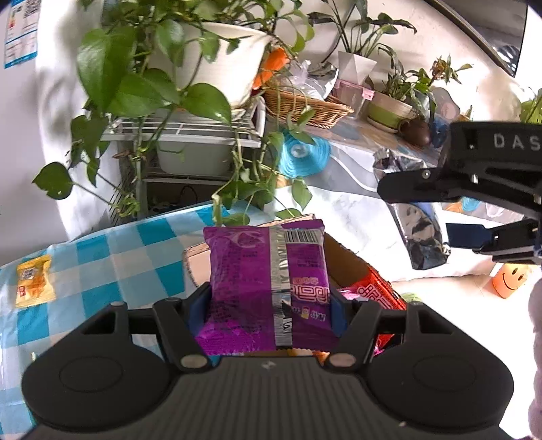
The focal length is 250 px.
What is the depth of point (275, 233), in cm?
14.0
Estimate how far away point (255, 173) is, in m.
0.386
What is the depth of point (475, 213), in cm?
60.4
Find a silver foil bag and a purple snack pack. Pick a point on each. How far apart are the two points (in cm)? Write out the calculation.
Silver foil bag: at (424, 234), depth ≈ 12.4 cm
Purple snack pack: at (270, 301), depth ≈ 11.2 cm
Difference in the image plane ≈ 9.3 cm
Depth difference = 12.4 - 11.2 = 1.2 cm
Straight-line distance = sqrt(difference in the image plane^2 + depth difference^2) = sqrt(9.3^2 + 1.2^2) = 9.4 cm
